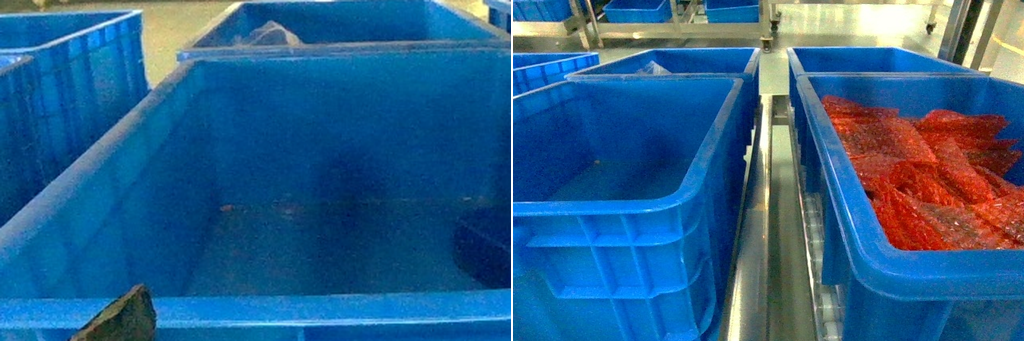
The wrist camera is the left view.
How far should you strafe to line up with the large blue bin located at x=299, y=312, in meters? Should be 0.020 meters left.
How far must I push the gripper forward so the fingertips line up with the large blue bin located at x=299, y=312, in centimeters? Estimated 5.4 centimeters.
